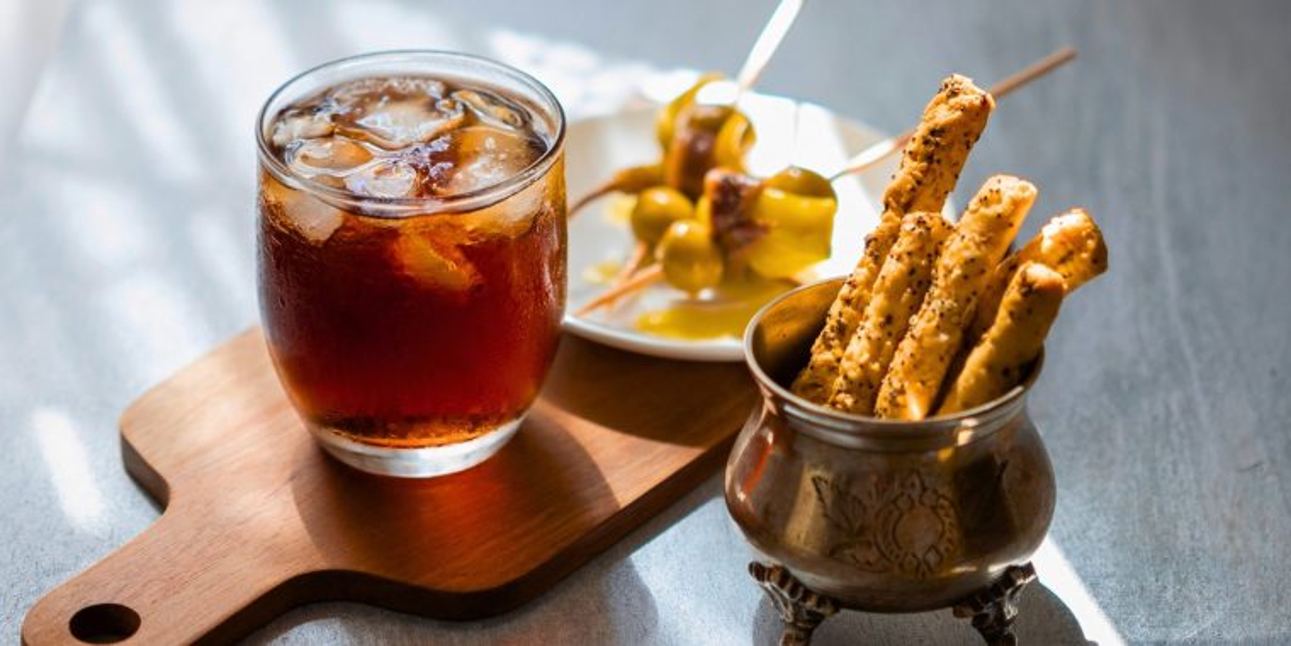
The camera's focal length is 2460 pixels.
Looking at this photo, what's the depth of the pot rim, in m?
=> Approx. 0.520 metres.
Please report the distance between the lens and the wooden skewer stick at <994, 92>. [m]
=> Approx. 0.660 metres.
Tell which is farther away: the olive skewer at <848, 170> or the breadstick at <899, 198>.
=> The olive skewer.
